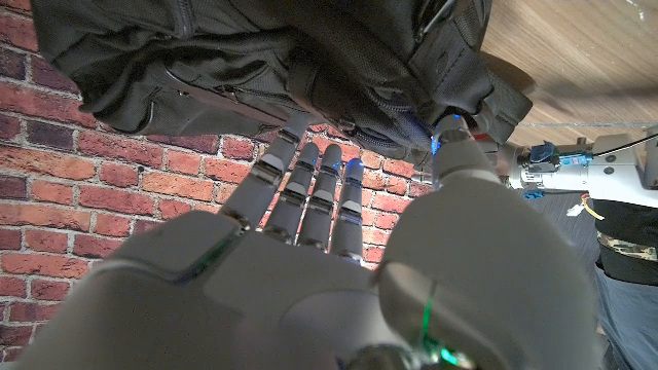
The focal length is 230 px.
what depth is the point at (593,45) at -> Around 0.219 m.
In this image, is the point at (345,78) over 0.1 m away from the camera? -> Yes.
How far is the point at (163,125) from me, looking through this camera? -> Around 0.288 m.
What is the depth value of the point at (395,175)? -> Around 0.898 m.
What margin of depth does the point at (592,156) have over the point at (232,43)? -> Around 0.100 m.
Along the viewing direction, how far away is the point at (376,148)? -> Around 0.203 m.
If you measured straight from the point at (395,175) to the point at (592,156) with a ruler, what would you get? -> Around 0.627 m.
